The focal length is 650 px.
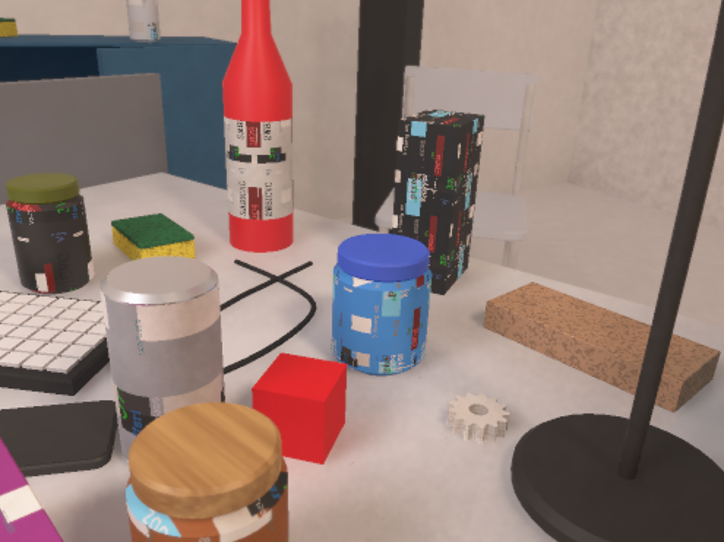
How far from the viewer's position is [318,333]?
0.579 m

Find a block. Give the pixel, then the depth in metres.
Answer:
(303, 403), 0.400 metres

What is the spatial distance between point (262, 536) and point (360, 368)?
24.6 cm

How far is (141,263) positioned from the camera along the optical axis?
0.395m

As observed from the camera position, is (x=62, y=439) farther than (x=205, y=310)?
Yes

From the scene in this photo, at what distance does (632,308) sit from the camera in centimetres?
65.3

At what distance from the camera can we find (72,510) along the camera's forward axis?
0.370m

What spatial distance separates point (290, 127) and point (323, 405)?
1.373 feet

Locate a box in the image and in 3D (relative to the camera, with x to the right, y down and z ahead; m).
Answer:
(438, 187), at (0.074, -0.081, 0.629)

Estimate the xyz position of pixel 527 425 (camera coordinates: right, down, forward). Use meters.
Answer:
(0.118, 0.111, 0.461)

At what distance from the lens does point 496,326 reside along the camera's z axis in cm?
59.0

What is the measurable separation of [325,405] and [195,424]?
122 millimetres

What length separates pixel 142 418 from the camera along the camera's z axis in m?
0.382

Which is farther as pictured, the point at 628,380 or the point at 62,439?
the point at 628,380

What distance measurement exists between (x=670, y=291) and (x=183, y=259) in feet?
0.918

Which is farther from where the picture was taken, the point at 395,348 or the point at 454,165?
the point at 454,165

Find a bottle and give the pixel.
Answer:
[258,127]

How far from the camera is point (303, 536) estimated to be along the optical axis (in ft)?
1.171

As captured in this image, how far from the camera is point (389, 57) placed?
212.2 cm

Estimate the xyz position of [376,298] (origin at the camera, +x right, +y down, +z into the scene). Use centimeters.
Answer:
(1.1, 2.1, 48.4)

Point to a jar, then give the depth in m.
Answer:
(381, 303), 0.485 m
